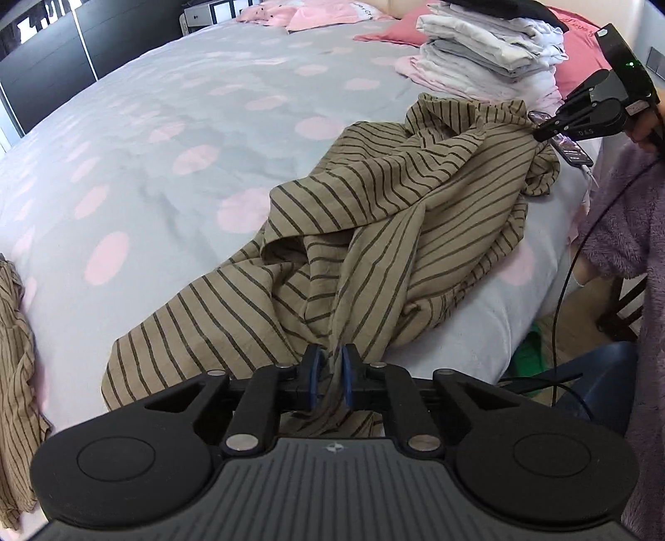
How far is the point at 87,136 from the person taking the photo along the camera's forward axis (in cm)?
49.9

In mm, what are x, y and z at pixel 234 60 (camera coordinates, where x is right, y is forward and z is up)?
(-259, 646, 557)

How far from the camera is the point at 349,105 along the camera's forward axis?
0.444m

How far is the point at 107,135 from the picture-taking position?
0.474 meters

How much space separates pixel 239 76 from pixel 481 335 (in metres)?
0.670

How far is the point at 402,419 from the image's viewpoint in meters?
0.066

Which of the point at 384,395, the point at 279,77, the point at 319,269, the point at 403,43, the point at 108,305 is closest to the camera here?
the point at 384,395

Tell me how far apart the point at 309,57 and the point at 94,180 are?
1.759ft

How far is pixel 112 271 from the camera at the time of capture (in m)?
0.279

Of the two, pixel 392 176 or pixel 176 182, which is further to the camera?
pixel 176 182

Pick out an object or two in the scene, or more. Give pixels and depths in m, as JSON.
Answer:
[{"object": "phone", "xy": [572, 152], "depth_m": 0.369}, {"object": "bed", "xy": [158, 137], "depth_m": 0.431}, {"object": "brown striped garment", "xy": [374, 233], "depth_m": 0.221}]

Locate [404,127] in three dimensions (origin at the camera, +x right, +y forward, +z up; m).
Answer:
(0.098, 0.380, 0.196)

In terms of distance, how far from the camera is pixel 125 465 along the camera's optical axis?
4.2 centimetres

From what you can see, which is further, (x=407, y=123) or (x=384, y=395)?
(x=407, y=123)

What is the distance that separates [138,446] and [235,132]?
0.451 m

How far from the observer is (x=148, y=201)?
338 mm

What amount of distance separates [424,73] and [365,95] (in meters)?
0.150

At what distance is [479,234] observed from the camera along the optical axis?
0.737 ft
